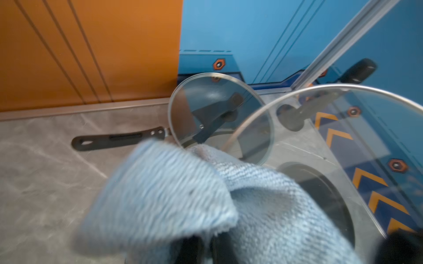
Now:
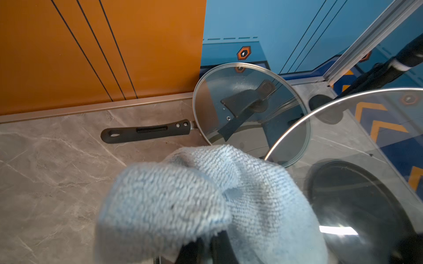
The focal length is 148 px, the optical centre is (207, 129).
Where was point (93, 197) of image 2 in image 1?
[62, 204]
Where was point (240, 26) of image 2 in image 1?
[215, 41]
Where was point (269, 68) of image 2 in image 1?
[242, 79]
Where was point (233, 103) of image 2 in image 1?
[205, 114]
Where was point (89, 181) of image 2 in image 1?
[58, 188]
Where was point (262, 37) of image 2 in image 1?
[235, 51]
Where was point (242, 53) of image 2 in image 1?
[218, 64]
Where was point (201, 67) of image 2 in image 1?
[178, 75]
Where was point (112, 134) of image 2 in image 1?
[83, 142]
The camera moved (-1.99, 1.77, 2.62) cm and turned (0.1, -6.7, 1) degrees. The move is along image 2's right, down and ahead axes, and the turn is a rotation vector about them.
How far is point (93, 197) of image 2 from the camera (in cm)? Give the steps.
In image 1: (62, 204)
Lens distortion: small, but non-square pixels can throw off triangulation
Depth ~ 32.2 cm
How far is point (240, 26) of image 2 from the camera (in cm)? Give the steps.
In image 1: (215, 41)
Lens distortion: small, but non-square pixels can throw off triangulation
Depth ~ 37.8 cm
